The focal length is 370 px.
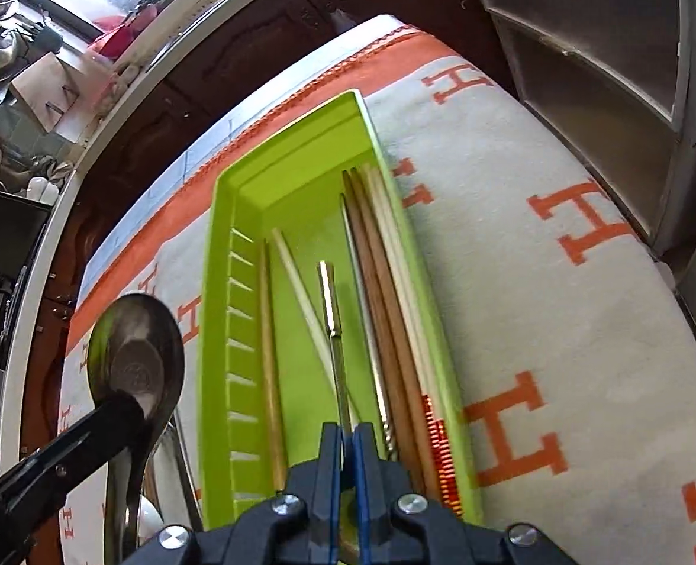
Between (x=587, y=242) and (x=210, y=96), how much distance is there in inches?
33.88

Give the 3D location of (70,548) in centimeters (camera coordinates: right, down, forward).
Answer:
(-36.7, 32.3, 26.5)

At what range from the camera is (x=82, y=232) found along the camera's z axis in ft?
2.315

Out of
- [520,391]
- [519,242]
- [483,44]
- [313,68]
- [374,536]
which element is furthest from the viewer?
[483,44]

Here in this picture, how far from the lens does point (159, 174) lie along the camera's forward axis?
2.834ft

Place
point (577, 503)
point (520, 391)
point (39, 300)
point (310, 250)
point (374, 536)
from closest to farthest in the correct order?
1. point (374, 536)
2. point (577, 503)
3. point (520, 391)
4. point (310, 250)
5. point (39, 300)

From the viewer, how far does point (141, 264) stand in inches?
14.78

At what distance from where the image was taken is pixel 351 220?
0.208 metres

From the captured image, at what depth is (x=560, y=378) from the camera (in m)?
0.122

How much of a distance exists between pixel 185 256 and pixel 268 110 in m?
0.189

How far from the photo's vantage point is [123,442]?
0.104 metres

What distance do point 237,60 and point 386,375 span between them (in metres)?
0.826

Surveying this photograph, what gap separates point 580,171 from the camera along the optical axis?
155 mm

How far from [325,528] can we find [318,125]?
0.222 m

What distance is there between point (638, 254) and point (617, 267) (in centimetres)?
1.4

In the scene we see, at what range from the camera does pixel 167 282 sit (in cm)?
31.5

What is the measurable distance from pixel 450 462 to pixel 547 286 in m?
0.085

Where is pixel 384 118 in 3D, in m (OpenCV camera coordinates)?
(0.027, -0.123, 0.249)

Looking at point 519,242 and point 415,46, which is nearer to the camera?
point 519,242

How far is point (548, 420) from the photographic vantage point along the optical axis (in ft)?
0.385

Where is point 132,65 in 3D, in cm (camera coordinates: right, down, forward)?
(-74.2, -80.7, 94.5)

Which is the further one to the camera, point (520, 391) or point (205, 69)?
point (205, 69)
